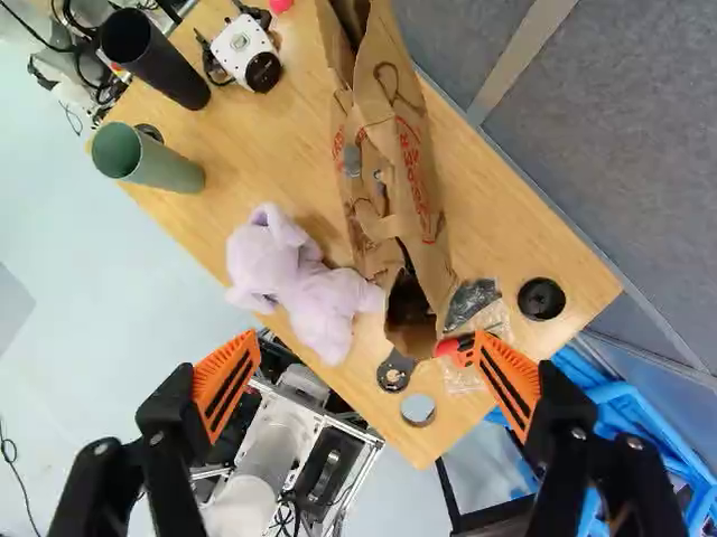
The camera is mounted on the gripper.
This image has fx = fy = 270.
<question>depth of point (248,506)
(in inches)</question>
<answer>20.6 inches, roughly.</answer>
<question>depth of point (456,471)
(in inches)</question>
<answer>55.6 inches, roughly.</answer>
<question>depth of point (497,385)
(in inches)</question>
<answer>5.8 inches, roughly.</answer>
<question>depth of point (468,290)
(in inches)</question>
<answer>21.7 inches, roughly.</answer>
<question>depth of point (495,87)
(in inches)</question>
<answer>17.8 inches, roughly.</answer>
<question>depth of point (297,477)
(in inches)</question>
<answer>31.6 inches, roughly.</answer>
